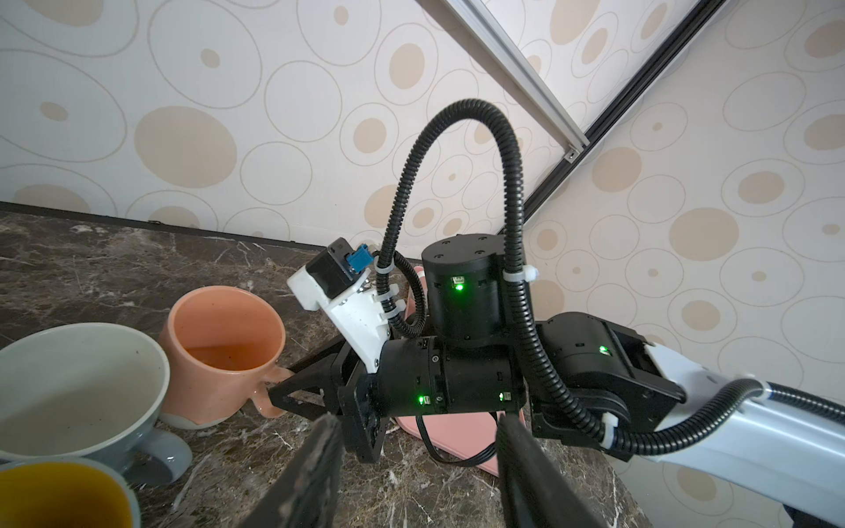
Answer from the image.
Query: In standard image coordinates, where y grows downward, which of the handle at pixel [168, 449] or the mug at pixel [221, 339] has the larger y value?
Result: the handle
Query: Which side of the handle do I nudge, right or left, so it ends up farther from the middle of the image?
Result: right
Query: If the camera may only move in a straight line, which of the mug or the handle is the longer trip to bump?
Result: the mug
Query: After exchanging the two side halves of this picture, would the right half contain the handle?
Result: yes
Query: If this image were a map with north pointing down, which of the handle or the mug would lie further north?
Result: the handle
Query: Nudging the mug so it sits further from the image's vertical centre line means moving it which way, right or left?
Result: left
